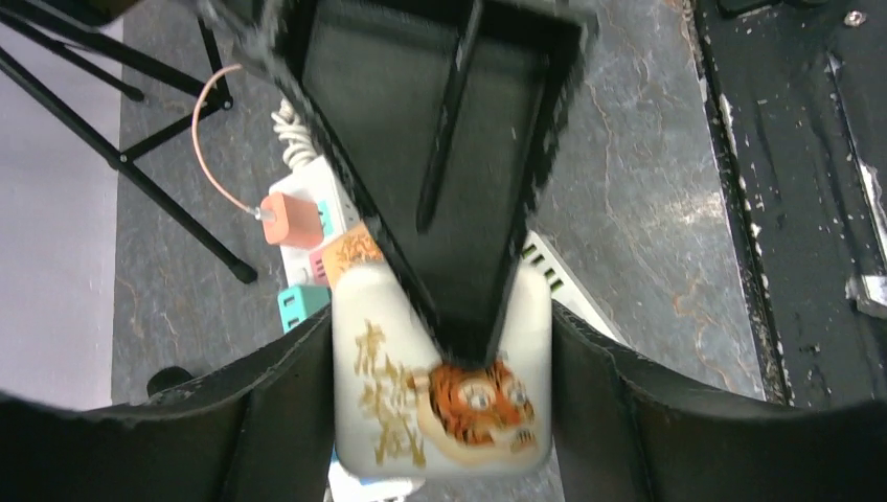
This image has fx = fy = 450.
Would light from a torch held at the orange socket block located at [294, 230] have to travel left or right across the picture to reach the white power strip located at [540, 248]? Answer in JSON.
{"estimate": "right"}
If the orange socket block located at [294, 230] slid steadily leftward across the picture while the white power strip stayed put, would their side-to-side gap shrink at first? Answer in JSON.
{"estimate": "no"}
